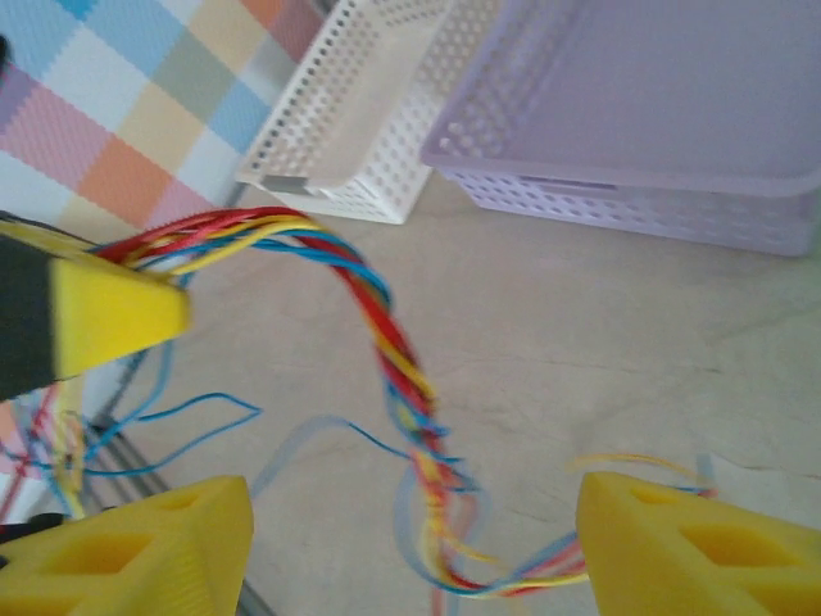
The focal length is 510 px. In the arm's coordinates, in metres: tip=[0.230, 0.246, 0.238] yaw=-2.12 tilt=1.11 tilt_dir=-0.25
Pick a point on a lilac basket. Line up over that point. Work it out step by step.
Lilac basket: pixel (645, 116)
Going straight down, the gripper lands at: (645, 578)
Offset right in the picture ≈ 0.079 m
Offset up in the picture ≈ 0.306 m
Picture right, in the arm's axes = (cos(yaw), sin(yaw)) = (cos(-2.12), sin(-2.12)) = (-0.522, -0.853)
Picture up, in the arm's axes = (-sin(yaw), cos(yaw)) = (0.853, -0.522)
Move = offset right × picture right + offset up × picture up = 0.079 × (-0.522, -0.853) + 0.306 × (0.853, -0.522) = (0.220, -0.227) m
Goal = tip + move = (0.230, 0.246) + (0.220, -0.227) = (0.450, 0.019) m
Distance to move = √(0.220² + (-0.227)²) = 0.316 m
Lined up to begin with (within 0.02 m)? 0.316 ≥ 0.02, so no
